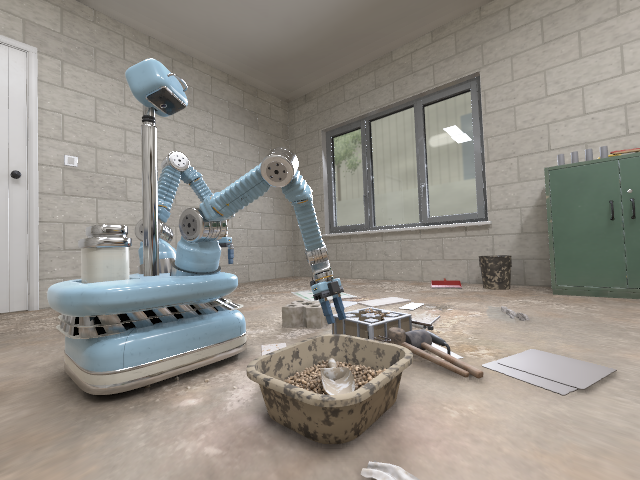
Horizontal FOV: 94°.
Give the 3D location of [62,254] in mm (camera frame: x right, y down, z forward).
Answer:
(-2084, 117, 2404)

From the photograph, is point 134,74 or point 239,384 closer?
point 239,384

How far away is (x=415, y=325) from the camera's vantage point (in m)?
1.371

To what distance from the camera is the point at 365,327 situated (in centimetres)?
108.5

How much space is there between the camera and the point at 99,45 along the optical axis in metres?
2.670

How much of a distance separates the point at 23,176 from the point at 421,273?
11.636ft

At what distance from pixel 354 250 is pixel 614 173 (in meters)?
2.379

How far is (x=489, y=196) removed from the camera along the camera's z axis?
8.986ft

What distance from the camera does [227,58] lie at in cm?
339.3

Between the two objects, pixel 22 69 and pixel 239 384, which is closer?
pixel 239 384

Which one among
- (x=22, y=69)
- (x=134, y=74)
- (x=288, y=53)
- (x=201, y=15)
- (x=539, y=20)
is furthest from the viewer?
(x=288, y=53)

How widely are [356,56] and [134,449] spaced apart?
3.906m

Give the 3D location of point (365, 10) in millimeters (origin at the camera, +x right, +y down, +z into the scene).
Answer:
(426, -2150, 2782)

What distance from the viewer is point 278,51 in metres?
3.307

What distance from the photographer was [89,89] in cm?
259.6

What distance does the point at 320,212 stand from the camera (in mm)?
4053

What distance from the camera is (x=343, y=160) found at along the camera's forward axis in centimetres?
596.3

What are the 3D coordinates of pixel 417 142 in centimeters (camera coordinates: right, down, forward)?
(107.2, -107.2, 326.4)

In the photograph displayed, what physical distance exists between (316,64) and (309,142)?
965 mm

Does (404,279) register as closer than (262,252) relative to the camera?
Yes

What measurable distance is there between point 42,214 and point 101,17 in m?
1.865

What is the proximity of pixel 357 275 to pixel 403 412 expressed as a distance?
9.850 feet

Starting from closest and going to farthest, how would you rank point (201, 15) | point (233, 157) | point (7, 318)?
1. point (7, 318)
2. point (201, 15)
3. point (233, 157)
